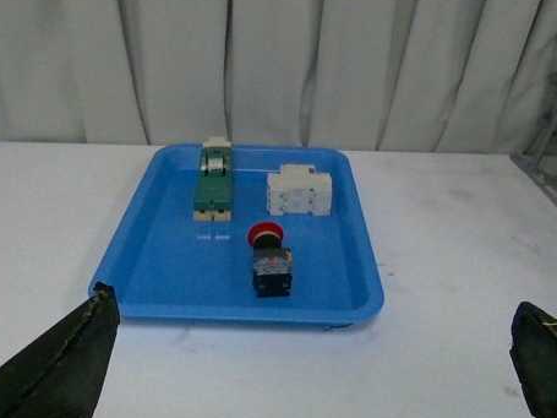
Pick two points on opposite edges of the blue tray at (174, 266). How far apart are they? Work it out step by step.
True span ~ 26.0 cm
Edges: (116, 229), (367, 238)
Span in the image = sqrt((367 - 116)**2 + (238 - 229)**2) = 251 px
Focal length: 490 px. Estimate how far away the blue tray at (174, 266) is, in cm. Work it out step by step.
Distance = focal length * true span / span in the image = 490 * 26.0 / 251 = 50.8 cm
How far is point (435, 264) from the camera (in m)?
0.518
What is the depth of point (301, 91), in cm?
68.6
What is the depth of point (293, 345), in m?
0.421
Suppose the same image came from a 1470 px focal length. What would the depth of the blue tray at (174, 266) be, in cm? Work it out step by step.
Distance = focal length * true span / span in the image = 1470 * 26.0 / 251 = 152.3 cm
